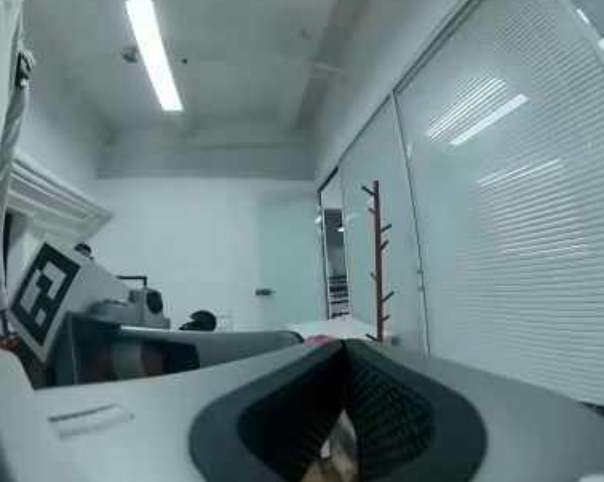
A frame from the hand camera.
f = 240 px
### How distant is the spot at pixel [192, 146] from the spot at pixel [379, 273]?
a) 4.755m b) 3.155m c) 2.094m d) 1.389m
b) 3.155m

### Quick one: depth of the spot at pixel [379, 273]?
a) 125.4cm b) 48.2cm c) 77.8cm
a) 125.4cm

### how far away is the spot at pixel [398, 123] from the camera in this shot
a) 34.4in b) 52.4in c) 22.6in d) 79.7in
b) 52.4in

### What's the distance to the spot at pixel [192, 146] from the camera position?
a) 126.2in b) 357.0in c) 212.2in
a) 126.2in

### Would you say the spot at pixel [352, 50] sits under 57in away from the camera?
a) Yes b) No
b) No

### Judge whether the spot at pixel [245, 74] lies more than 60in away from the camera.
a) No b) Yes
b) Yes

